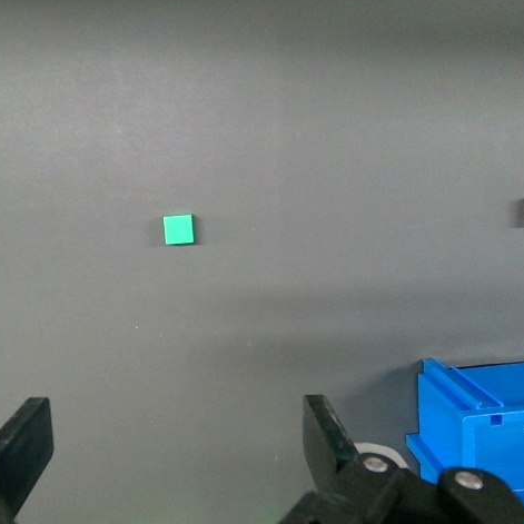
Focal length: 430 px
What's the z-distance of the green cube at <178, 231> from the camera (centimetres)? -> 56.6 centimetres
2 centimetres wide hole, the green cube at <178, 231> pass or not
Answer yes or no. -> no
